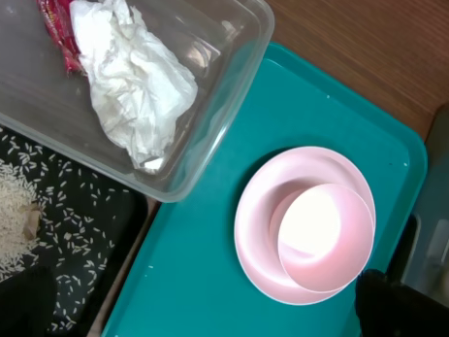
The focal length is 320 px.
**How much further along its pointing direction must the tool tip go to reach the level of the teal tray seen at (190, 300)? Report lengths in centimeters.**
18.6 centimeters.

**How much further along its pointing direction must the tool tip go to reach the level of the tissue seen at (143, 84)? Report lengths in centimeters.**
23.5 centimeters.

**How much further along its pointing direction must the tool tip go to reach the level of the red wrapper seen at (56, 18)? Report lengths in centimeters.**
23.1 centimeters.

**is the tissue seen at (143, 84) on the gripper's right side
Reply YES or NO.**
NO.

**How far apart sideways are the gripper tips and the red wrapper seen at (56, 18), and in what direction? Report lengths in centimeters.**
13.2 centimeters to the left.

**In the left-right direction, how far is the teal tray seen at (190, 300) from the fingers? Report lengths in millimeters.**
20 millimeters to the left.

